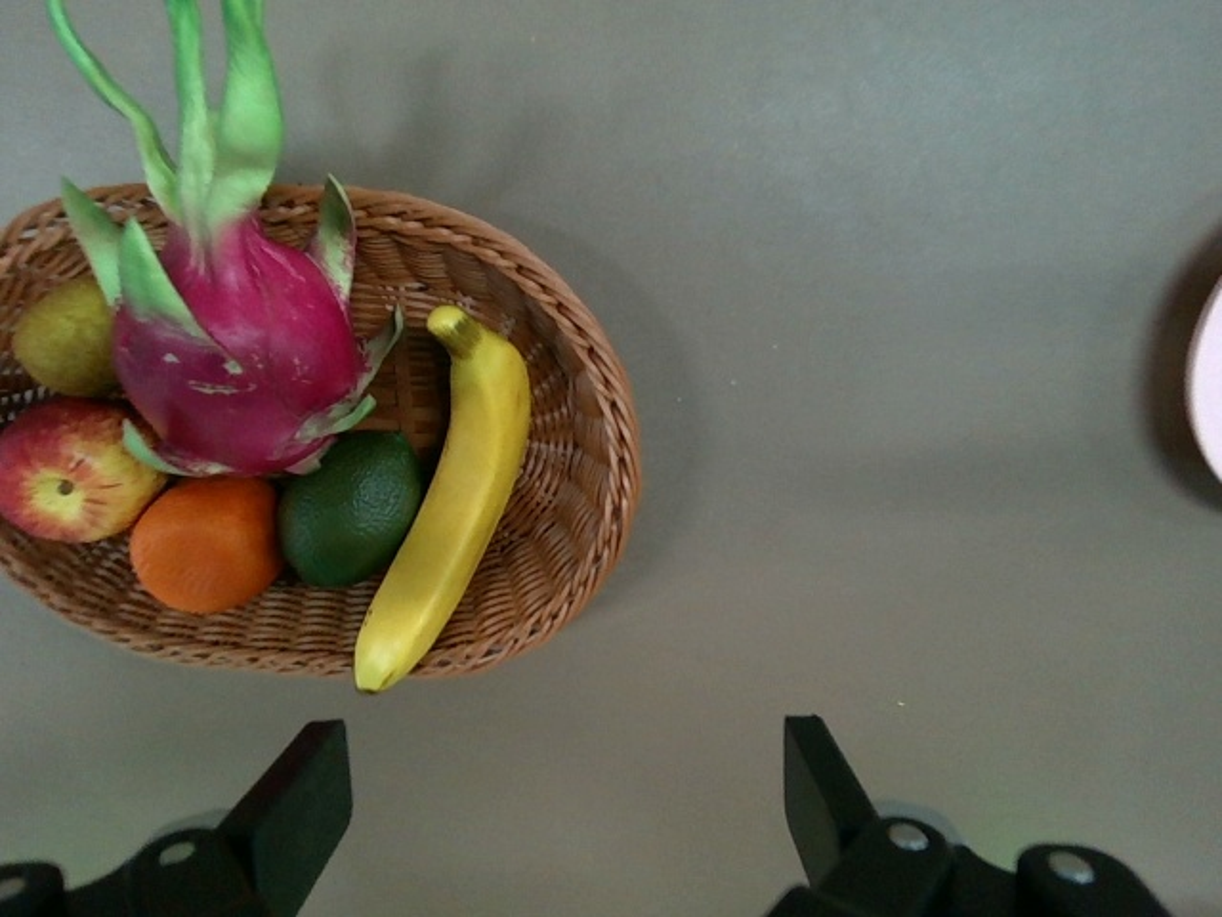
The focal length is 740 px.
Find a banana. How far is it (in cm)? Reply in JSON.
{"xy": [417, 597], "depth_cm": 36.3}
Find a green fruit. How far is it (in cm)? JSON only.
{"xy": [350, 511], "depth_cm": 36.0}
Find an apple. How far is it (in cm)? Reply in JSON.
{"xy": [73, 486], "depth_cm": 33.8}
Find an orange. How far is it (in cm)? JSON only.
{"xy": [205, 553], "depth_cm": 35.1}
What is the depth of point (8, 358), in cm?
34.6
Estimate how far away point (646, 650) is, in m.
0.458
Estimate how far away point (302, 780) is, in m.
0.126
